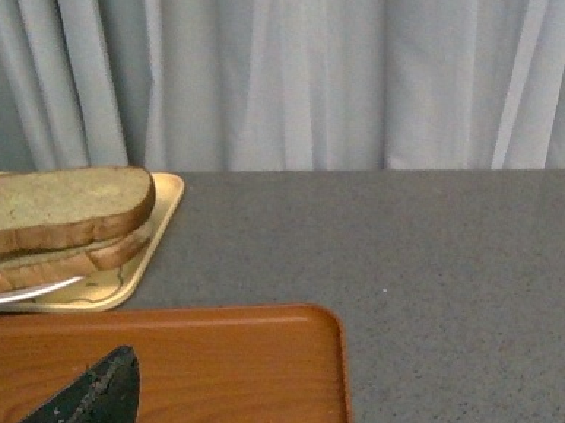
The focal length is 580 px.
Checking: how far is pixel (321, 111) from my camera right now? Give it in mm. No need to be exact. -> about 658mm
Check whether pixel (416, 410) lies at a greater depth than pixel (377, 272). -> no
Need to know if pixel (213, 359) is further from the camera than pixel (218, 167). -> no
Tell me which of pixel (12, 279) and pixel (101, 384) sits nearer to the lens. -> pixel (101, 384)
